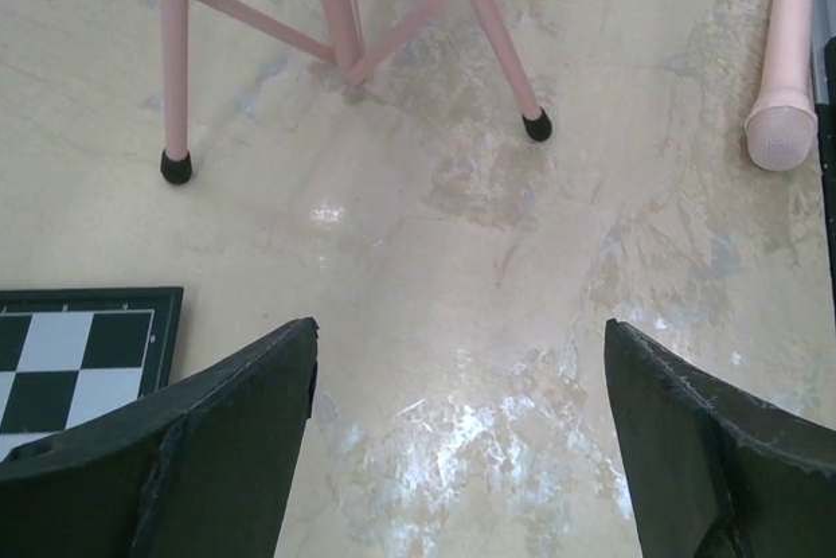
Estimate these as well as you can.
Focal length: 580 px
How much lateral travel brings the tool tip in line with the black-and-white chessboard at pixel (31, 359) (mm)? Roughly is fine. Answer in a sentence.
For the fingers to line up with the black-and-white chessboard, the hand should shift 263 mm to the left.

How much reach is still needed along the approach axis to get level with the black-and-white chessboard (mm)? Roughly is fine. Answer in a sentence.
To be level with the black-and-white chessboard, the gripper must still advance 93 mm.

